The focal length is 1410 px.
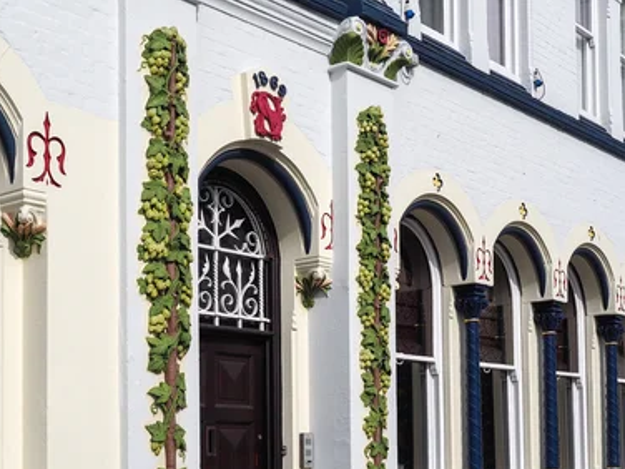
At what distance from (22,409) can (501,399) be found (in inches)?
258

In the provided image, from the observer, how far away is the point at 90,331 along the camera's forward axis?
7.77 m

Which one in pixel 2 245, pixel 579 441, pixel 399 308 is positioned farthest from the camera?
pixel 579 441

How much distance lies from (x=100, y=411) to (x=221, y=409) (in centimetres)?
183

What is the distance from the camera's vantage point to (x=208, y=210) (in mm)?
9549

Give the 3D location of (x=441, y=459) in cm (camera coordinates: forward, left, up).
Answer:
(1194, -108, -190)

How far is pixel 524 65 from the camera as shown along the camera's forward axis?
1346 cm

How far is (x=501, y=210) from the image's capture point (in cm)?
1262

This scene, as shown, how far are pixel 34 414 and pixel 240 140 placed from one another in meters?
2.59

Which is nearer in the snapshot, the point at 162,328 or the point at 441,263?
the point at 162,328

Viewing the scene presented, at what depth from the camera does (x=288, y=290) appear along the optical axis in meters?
10.1

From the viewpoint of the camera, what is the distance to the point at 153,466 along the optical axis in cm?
805

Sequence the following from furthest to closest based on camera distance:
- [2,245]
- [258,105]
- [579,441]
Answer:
1. [579,441]
2. [258,105]
3. [2,245]

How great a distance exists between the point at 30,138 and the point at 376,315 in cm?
363

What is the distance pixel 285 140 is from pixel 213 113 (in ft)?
2.63

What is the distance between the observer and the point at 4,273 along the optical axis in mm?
7499

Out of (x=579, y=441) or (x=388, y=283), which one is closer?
(x=388, y=283)

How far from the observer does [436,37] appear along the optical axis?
1199 centimetres

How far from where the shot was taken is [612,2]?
15.6 meters

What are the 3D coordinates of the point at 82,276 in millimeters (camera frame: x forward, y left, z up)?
(7759, 1275, -235)

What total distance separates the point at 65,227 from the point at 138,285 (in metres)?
0.61

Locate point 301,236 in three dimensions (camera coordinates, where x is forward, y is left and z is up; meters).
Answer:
(10.02, 0.08, -0.02)
